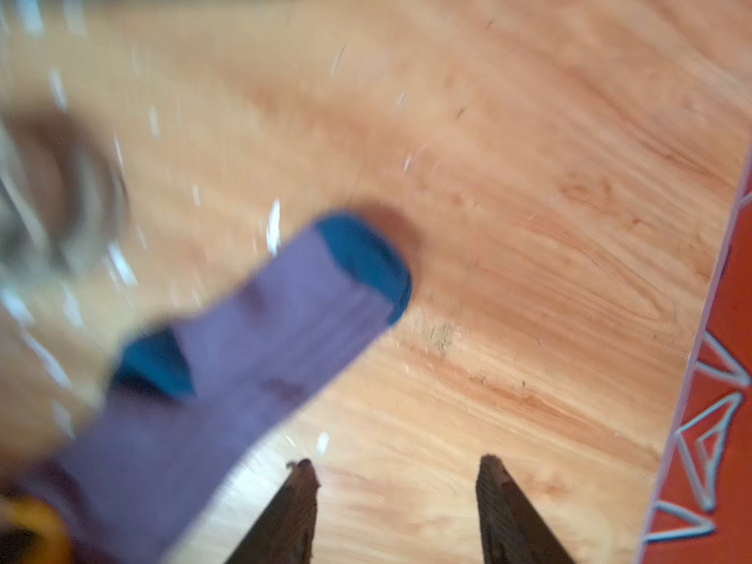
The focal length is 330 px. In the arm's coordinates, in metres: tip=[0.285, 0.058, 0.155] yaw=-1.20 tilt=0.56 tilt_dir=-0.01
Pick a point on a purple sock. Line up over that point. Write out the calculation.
Purple sock: pixel (135, 478)
Going straight down, the gripper lands at: (351, 372)
Offset right in the picture ≈ -0.126 m
Offset up in the picture ≈ -0.050 m
Picture right, in the arm's axes = (cos(yaw), sin(yaw)) = (cos(-1.20), sin(-1.20)) = (0.362, -0.932)
Picture up, in the arm's axes = (-sin(yaw), cos(yaw)) = (0.932, 0.362)
Move = offset right × picture right + offset up × picture up = -0.126 × (0.362, -0.932) + (-0.050) × (0.932, 0.362) = (-0.092, 0.099) m
Goal = tip + move = (0.285, 0.058) + (-0.092, 0.099) = (0.193, 0.157) m
Distance to move = √((-0.092)² + 0.099²) = 0.135 m
Lined up to begin with (within 0.02 m)? 0.135 ≥ 0.02, so no
